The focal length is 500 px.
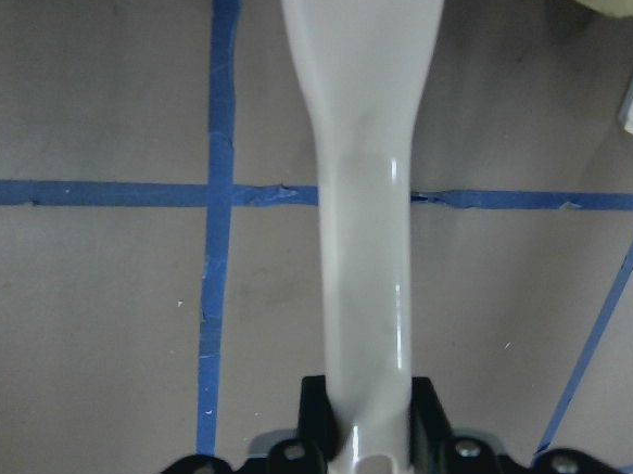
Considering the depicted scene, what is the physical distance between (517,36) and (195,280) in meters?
0.173

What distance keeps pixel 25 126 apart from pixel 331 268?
0.422 feet

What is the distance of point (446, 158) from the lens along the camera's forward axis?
228mm

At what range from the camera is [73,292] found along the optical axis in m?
0.213

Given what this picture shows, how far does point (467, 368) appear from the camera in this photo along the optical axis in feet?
0.977

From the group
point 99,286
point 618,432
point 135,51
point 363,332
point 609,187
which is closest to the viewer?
point 363,332

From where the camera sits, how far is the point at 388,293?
126 millimetres

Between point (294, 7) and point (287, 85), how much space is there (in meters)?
0.090

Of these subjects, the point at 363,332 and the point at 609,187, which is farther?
the point at 609,187

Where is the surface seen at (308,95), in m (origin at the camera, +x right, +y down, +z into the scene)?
(-0.002, -0.032, 0.114)

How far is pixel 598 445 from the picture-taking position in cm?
37.6

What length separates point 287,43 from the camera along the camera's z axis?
185 mm

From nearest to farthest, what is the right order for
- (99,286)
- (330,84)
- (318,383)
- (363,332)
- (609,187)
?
(330,84) < (363,332) < (318,383) < (99,286) < (609,187)

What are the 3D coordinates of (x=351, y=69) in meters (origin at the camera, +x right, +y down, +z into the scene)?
(0.007, -0.035, 0.106)

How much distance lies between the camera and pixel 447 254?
0.254 m

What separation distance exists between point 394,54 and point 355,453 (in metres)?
0.101

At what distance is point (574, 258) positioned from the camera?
0.278 meters

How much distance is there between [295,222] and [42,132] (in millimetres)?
103

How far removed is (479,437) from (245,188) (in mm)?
133

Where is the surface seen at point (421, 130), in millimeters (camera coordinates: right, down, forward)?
(46, -46, 218)

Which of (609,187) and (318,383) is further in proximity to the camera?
(609,187)

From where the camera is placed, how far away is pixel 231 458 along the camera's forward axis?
283 millimetres

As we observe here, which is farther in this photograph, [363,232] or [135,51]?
[135,51]
